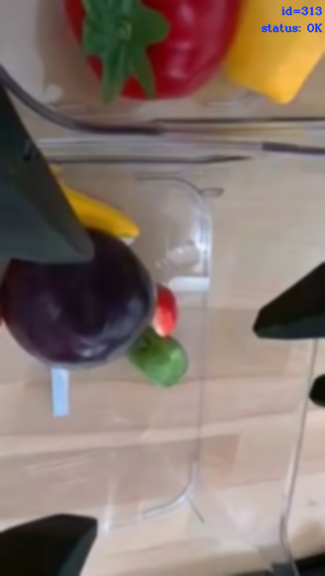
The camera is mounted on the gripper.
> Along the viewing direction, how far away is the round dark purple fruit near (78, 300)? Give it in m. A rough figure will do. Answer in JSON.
{"result_m": 0.19}
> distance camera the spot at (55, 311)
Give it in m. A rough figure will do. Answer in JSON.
{"result_m": 0.19}
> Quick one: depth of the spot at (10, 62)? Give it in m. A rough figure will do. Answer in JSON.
{"result_m": 0.20}
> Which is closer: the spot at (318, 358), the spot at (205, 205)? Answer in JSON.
{"result": "spot at (205, 205)"}
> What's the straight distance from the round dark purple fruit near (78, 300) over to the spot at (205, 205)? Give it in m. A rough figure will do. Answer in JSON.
{"result_m": 0.10}
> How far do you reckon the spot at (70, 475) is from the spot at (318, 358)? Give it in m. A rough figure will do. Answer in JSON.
{"result_m": 0.20}
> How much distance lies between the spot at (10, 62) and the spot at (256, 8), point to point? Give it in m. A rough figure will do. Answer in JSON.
{"result_m": 0.11}
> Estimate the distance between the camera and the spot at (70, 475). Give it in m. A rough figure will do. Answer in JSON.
{"result_m": 0.27}
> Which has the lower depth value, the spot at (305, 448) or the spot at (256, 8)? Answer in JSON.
{"result": "spot at (256, 8)"}
